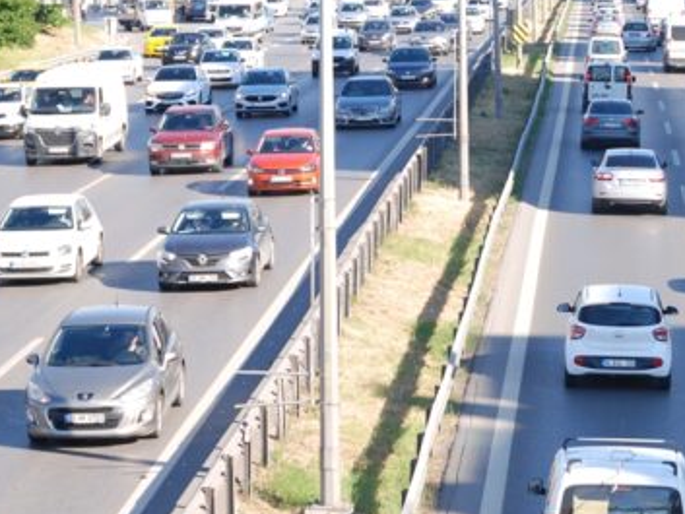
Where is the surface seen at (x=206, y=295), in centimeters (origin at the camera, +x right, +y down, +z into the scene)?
(-232, 66, 3720)

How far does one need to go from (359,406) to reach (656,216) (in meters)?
19.6

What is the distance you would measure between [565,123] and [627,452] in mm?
47617

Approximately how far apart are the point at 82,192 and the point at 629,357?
77.0 feet

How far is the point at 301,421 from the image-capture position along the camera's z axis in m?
28.5

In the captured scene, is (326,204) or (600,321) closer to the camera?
(326,204)

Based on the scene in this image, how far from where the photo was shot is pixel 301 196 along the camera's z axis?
4934cm

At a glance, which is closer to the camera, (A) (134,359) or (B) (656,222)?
(A) (134,359)

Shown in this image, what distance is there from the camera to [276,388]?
88.3 ft

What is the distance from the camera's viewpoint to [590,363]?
29.9 metres

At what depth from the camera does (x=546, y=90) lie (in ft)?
250

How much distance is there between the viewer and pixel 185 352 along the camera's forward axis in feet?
106

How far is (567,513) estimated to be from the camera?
1908 centimetres

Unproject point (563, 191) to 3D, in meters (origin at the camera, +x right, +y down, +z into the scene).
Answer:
(5.31, -1.59, 51.74)

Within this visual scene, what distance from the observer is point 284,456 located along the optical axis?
86.6ft

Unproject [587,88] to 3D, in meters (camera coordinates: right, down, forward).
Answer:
(7.81, -5.40, 68.73)

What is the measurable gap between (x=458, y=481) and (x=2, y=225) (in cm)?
1597

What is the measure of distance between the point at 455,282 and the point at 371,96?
77.5 feet

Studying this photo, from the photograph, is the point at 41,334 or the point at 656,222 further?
the point at 656,222

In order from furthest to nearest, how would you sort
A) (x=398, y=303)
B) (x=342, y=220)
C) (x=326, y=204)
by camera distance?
(x=342, y=220)
(x=398, y=303)
(x=326, y=204)

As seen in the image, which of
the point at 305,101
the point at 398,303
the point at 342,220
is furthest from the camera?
the point at 305,101

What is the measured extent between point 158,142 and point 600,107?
13.2m

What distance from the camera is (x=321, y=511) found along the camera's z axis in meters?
23.3
